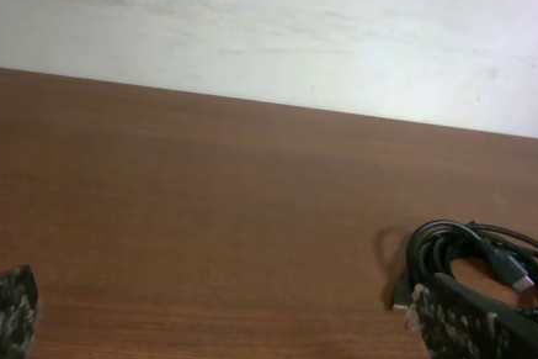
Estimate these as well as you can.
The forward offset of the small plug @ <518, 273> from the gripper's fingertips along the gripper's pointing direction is 19.3 cm.
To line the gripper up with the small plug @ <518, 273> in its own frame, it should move 24.6 cm to the right and 17.6 cm down.
